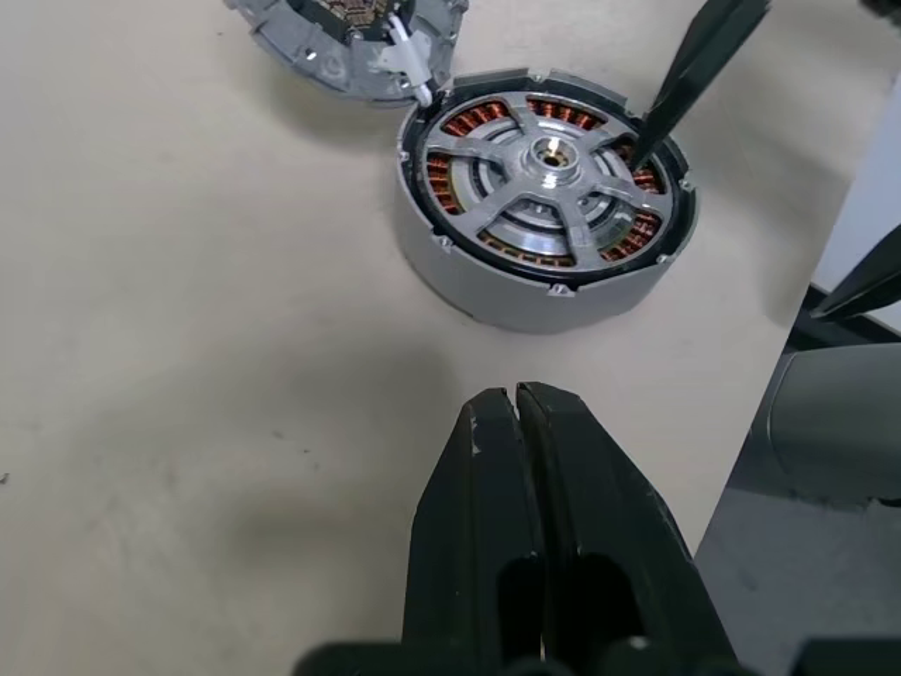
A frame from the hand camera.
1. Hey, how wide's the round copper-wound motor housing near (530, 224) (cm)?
Somewhere near 8.9 centimetres.
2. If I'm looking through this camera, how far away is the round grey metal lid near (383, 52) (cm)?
The camera is 16.8 centimetres from the round grey metal lid near (383, 52).
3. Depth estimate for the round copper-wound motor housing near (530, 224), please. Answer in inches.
The camera is 6.3 inches from the round copper-wound motor housing near (530, 224).
